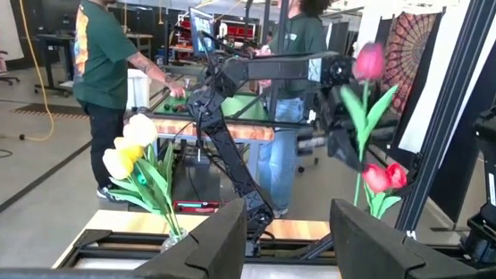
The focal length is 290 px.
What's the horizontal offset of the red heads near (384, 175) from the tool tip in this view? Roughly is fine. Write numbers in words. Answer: eighteen centimetres right
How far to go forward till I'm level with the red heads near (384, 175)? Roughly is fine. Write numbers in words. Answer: thirty-four centimetres
